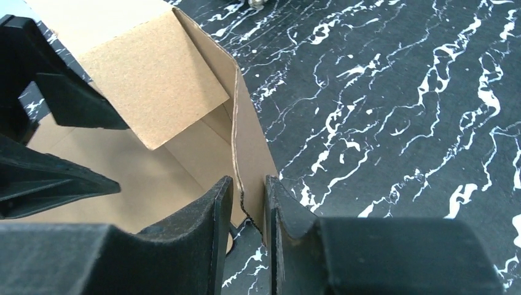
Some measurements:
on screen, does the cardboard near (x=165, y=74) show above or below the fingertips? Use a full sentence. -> The cardboard near (x=165, y=74) appears above the fingertips in the photo.
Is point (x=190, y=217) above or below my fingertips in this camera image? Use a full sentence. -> Point (x=190, y=217) appears below the fingertips in the camera image.
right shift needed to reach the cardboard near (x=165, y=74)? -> No.
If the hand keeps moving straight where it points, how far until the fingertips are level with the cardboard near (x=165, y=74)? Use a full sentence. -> Ignoring sideways offset, the cardboard near (x=165, y=74) is ahead of the fingertips along the approach axis by 4.2 cm.
